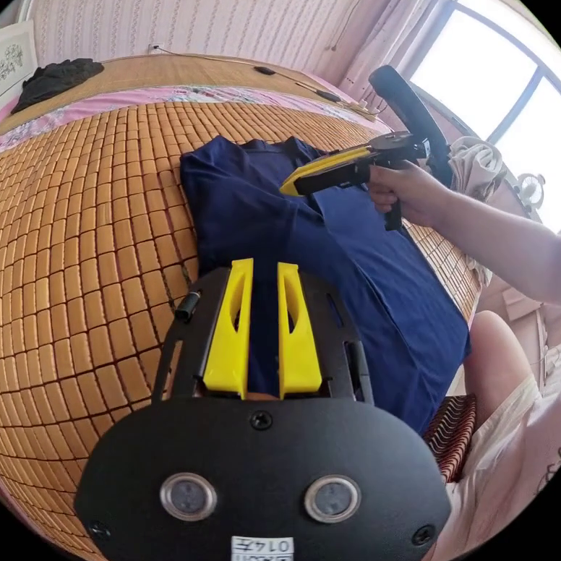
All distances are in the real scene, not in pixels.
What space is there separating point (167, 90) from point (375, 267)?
0.69 m

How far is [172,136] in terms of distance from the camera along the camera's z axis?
10.40 inches

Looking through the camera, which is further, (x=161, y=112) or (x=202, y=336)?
(x=161, y=112)

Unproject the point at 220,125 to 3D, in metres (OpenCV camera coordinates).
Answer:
(-0.121, -0.315, 0.327)

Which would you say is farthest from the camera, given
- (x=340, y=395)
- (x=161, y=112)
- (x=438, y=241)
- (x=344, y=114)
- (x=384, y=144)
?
(x=344, y=114)

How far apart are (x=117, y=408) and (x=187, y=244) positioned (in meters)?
0.17

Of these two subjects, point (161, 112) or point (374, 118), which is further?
point (374, 118)

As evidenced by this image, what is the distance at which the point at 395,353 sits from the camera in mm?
237

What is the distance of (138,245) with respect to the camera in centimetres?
17.8

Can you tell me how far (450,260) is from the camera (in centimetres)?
42.4

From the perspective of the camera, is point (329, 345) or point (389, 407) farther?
point (389, 407)

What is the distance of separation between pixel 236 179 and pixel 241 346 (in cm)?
23.6

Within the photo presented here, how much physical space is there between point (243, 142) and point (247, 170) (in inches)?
4.25

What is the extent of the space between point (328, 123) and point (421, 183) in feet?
1.86

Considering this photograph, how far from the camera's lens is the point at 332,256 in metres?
0.26

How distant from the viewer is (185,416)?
4.7 centimetres

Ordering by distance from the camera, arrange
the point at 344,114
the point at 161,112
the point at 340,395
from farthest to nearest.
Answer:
the point at 344,114
the point at 161,112
the point at 340,395

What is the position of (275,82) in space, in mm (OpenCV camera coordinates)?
(-11, -893, 642)

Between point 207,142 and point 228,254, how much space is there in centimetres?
21.4

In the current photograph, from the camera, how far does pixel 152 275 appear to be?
173 millimetres

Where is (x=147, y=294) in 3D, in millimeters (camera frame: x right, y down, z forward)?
(-124, 15, 164)

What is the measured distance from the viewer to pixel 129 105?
271mm

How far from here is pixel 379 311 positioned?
25.5cm
